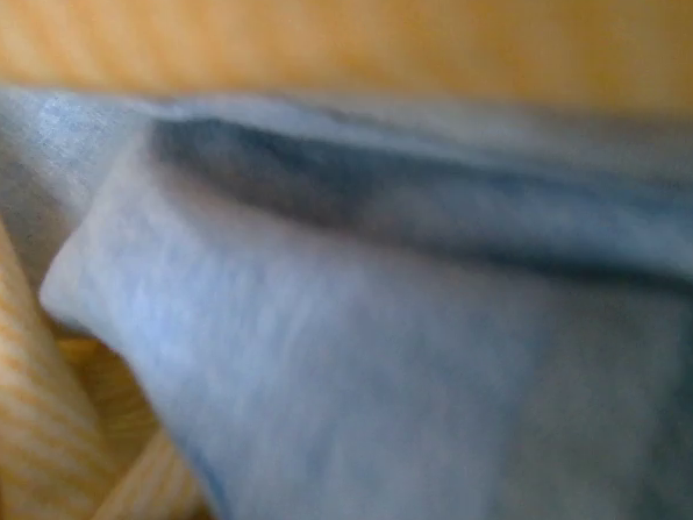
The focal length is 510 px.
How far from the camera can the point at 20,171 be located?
124 millimetres

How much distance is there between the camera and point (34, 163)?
123mm

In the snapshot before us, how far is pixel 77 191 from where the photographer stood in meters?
0.123

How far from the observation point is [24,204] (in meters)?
0.125

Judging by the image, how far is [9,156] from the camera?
0.405ft
